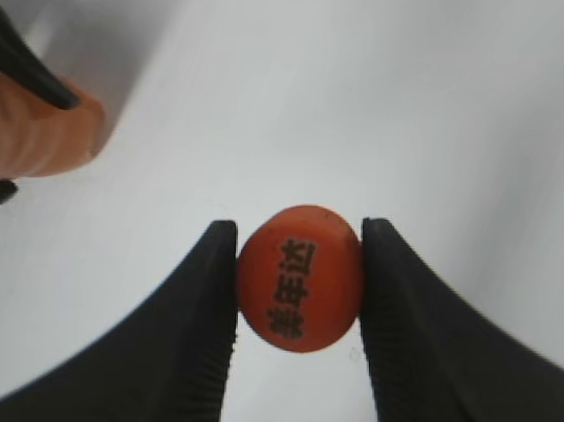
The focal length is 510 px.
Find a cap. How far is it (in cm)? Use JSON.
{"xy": [301, 276], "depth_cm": 10.5}
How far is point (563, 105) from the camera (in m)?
0.311
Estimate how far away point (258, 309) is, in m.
0.107
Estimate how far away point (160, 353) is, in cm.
7.0
